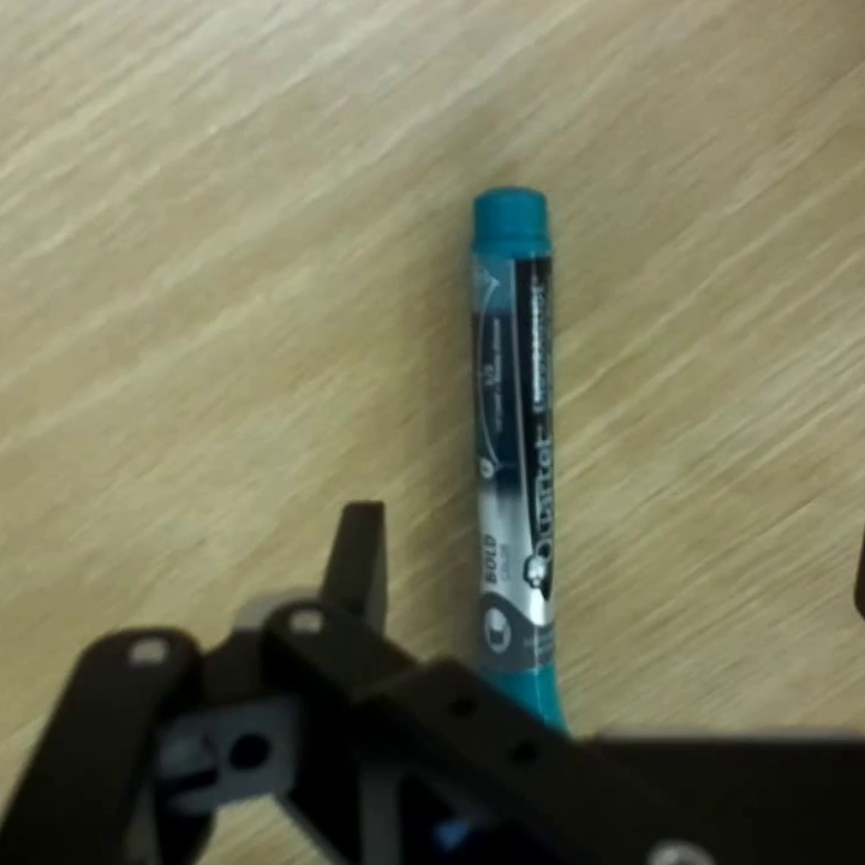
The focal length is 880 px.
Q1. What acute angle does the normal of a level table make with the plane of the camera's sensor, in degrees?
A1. 74

